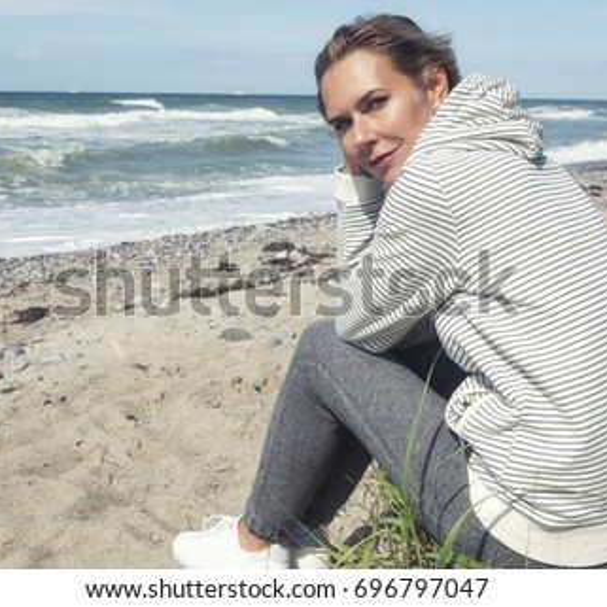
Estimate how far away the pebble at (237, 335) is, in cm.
509.2
